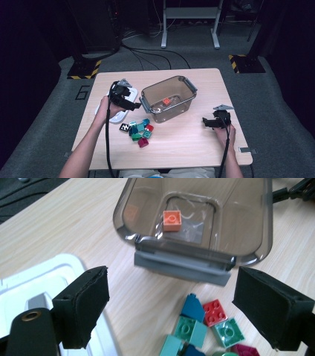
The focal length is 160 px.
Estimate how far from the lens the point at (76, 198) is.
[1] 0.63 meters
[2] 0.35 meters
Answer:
2
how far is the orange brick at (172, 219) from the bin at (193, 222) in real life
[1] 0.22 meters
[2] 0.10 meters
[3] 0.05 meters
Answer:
3
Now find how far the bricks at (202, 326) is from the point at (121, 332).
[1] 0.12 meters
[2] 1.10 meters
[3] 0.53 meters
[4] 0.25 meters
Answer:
1
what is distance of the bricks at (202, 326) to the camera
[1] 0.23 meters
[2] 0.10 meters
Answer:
1
